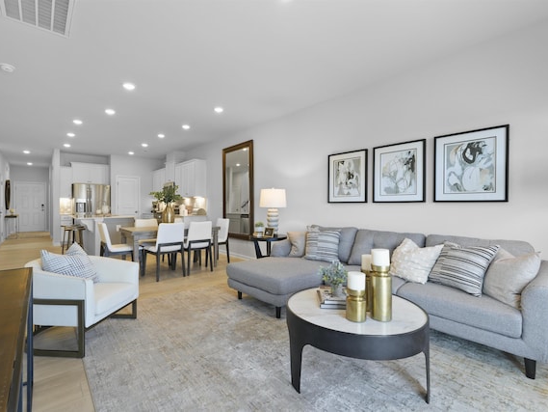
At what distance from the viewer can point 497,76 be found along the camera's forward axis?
293cm

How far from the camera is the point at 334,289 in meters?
2.20

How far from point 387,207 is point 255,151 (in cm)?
295

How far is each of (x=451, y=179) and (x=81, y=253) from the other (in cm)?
380

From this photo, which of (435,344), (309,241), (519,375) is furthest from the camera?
(309,241)

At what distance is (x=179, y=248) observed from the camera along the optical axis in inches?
186

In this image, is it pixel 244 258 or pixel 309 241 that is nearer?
pixel 309 241

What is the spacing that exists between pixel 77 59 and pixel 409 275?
4.06 meters

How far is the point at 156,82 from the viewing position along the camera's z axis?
12.3 ft

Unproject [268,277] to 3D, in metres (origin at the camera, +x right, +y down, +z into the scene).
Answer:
(-0.06, 0.75, 3.06)

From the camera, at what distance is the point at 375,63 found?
3355mm

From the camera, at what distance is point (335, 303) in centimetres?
202

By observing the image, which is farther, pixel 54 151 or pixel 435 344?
pixel 54 151

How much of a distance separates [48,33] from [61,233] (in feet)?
24.1

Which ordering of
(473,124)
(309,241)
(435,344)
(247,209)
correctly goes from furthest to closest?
(247,209) > (309,241) > (473,124) > (435,344)

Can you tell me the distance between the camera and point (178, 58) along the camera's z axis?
314 cm

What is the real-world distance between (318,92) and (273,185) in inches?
75.1

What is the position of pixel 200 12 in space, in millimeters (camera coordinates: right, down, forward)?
(-608, -1601, 2409)

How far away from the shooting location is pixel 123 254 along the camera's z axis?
4781 mm

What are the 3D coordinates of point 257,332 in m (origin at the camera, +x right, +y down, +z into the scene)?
(-0.15, 1.15, 2.67)

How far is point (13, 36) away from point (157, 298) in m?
3.03

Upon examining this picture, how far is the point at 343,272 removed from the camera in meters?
2.19

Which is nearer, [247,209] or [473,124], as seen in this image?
[473,124]
